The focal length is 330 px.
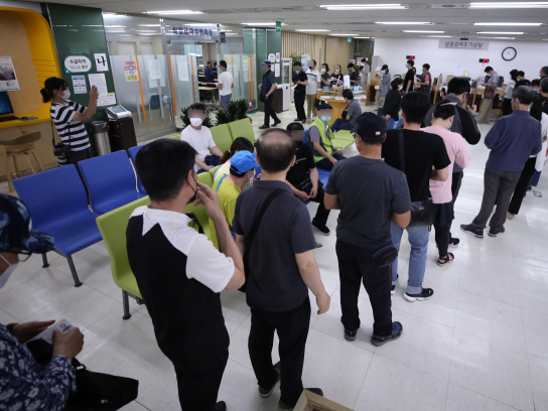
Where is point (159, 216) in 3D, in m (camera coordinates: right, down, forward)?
(-0.40, 0.04, 1.18)

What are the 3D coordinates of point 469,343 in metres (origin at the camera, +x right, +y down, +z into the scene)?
(1.52, 1.07, 2.58)

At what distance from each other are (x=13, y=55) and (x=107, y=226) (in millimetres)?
5598

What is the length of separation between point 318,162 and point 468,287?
7.92ft

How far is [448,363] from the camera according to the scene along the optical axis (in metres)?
2.41

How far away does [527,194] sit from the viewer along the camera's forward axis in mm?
5334

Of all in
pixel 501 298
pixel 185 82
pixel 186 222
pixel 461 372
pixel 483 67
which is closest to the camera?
pixel 186 222

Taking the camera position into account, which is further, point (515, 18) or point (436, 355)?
point (515, 18)

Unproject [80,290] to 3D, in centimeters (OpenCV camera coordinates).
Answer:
(-183, 80, 317)

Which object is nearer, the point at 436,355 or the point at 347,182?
the point at 347,182

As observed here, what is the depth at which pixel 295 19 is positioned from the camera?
8.39m

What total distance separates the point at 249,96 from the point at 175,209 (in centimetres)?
1123

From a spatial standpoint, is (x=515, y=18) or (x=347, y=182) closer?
(x=347, y=182)

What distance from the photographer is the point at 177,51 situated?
8727 millimetres

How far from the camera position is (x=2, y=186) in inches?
221

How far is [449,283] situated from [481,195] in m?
2.64

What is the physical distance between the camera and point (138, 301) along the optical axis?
288cm

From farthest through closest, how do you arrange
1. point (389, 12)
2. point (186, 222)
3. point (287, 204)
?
point (389, 12)
point (287, 204)
point (186, 222)

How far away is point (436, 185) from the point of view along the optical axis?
9.52ft

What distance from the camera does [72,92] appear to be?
19.6 feet

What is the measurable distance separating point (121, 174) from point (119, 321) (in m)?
1.81

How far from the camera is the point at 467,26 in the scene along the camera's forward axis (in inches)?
344

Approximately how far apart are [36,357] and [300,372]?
1.32m
